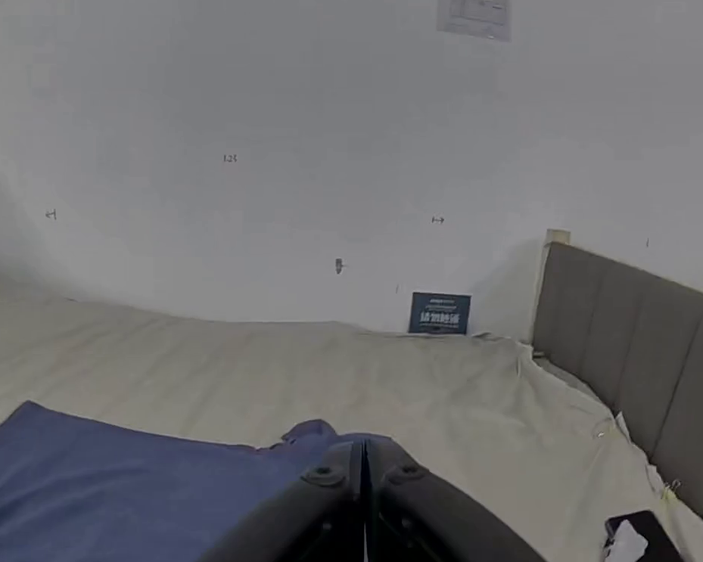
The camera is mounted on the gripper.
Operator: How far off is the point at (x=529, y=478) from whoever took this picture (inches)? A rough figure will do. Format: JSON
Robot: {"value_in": 22}
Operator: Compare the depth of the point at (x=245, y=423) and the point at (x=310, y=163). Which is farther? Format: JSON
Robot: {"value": "point at (x=310, y=163)"}
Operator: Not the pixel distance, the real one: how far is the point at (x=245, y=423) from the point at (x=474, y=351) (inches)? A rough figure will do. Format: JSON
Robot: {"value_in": 25}
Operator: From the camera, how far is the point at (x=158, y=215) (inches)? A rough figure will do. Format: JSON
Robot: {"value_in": 47}
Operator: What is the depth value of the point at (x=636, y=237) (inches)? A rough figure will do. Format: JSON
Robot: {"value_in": 47}
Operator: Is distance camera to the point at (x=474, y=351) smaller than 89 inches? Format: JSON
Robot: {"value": true}
